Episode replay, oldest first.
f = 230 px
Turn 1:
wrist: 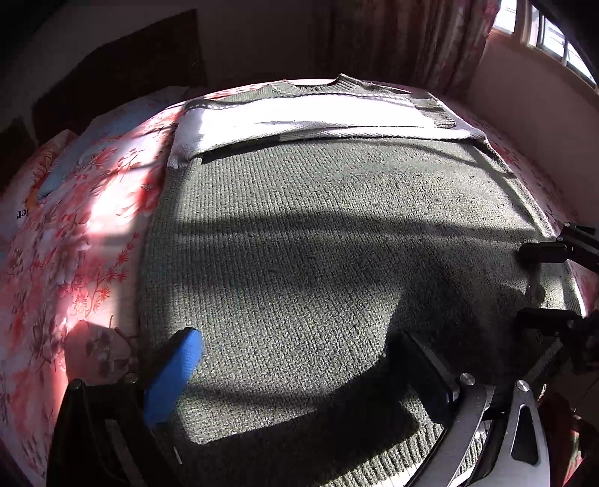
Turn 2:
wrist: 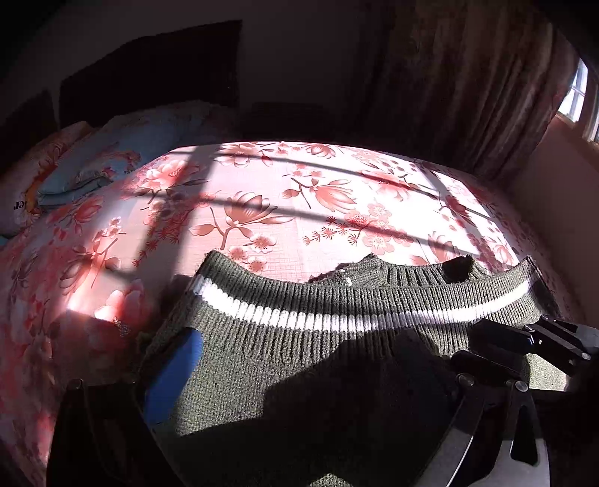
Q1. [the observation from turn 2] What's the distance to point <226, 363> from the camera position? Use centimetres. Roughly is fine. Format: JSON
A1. {"value_cm": 11}

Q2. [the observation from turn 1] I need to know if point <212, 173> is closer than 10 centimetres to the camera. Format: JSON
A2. {"value": false}

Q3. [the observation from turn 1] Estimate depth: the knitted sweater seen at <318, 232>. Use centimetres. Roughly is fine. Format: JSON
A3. {"value_cm": 14}

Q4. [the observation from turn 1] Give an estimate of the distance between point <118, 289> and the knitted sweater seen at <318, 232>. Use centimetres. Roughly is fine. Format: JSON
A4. {"value_cm": 15}

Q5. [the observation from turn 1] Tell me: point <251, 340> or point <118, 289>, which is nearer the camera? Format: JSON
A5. {"value": "point <251, 340>"}

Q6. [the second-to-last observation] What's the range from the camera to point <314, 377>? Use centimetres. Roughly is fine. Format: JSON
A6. {"value_cm": 10}

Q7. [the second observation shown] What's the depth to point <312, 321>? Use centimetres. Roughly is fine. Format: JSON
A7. {"value_cm": 13}

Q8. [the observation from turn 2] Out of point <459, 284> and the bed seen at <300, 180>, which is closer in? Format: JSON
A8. {"value": "point <459, 284>"}

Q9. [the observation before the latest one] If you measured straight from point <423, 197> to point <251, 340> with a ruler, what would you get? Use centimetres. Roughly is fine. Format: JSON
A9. {"value_cm": 16}

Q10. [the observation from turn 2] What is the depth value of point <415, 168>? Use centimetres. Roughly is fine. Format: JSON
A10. {"value_cm": 34}

